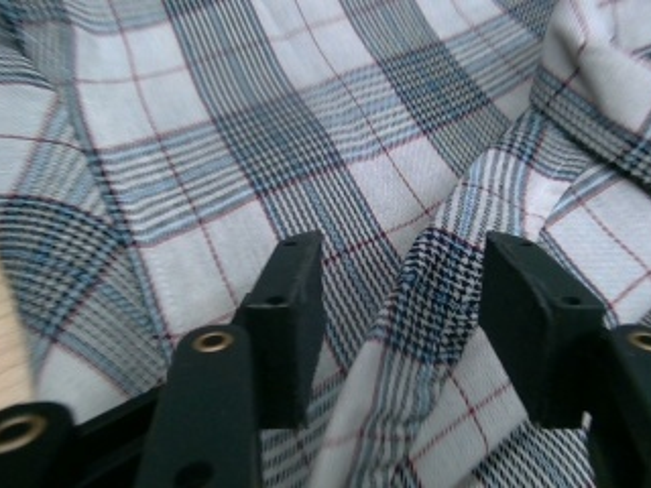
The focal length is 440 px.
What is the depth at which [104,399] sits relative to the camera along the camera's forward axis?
0.110 meters

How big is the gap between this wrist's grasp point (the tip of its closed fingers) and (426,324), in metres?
0.024

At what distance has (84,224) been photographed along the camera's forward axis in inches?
6.20

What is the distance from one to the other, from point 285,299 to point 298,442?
0.053 metres

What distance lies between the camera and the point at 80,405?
0.106m

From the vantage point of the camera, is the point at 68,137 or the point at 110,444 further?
the point at 68,137

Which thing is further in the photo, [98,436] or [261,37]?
[261,37]

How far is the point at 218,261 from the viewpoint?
15.7 cm

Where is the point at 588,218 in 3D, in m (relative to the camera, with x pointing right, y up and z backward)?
(0.109, 0.011, -0.174)

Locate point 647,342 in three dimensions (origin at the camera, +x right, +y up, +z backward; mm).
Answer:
(51, -16, -65)

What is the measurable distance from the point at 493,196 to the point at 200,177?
112 mm

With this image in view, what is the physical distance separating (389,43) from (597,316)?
18.9 cm

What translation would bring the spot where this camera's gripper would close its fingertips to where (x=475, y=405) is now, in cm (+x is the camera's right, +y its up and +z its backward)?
(2.3, -3.8, -0.9)

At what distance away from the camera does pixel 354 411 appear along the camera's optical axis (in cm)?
12.2

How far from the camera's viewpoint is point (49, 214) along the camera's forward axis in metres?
0.157

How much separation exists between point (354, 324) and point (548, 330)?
0.257ft

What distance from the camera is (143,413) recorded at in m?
0.070

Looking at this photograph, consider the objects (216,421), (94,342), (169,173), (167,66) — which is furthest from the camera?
(167,66)

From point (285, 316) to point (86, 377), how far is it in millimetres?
74

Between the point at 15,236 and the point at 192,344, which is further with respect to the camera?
the point at 15,236

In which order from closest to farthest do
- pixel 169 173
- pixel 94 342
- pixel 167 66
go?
1. pixel 94 342
2. pixel 169 173
3. pixel 167 66

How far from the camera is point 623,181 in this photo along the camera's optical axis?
0.601ft

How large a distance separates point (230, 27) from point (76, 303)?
14.7 centimetres

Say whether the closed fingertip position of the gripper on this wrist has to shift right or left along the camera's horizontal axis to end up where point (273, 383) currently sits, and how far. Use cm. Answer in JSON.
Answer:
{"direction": "left", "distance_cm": 2.8}

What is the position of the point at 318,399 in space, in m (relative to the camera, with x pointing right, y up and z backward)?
(-0.002, -0.043, -0.122)

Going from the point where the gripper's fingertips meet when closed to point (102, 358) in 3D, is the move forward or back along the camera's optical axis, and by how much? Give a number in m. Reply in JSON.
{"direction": "forward", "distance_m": 0.024}

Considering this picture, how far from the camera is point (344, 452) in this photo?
0.122m
